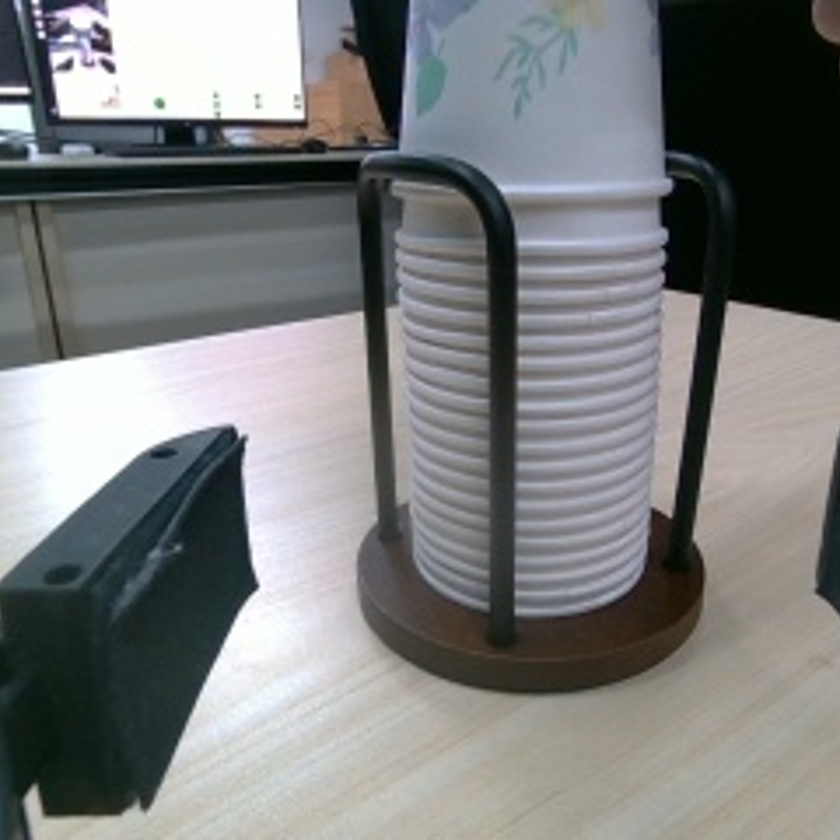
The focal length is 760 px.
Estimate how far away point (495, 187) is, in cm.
16.1
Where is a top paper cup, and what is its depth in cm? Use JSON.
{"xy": [533, 71], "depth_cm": 16.6}
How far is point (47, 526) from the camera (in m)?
0.277
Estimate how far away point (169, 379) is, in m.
0.442
